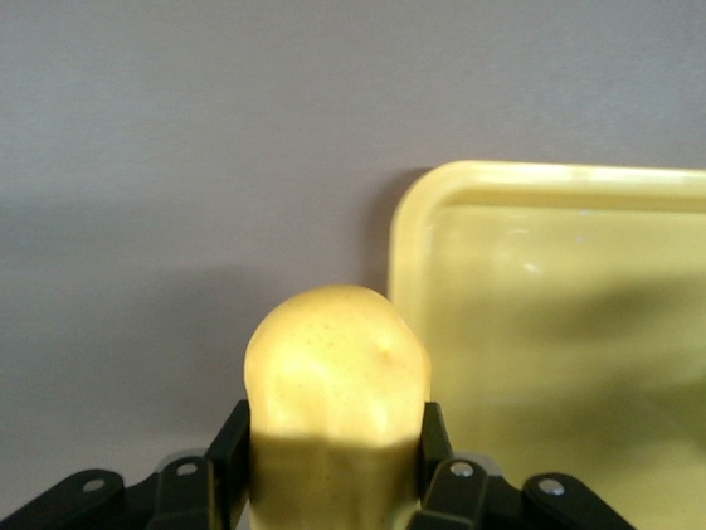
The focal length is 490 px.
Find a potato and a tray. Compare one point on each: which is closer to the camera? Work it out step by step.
Potato: at (335, 365), depth: about 13.2 cm
Tray: at (584, 302), depth: about 27.9 cm
Depths: 13.2 < 27.9
Closer to the camera: potato
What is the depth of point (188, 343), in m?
0.27
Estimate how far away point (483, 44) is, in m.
0.25
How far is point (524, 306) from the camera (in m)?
0.28
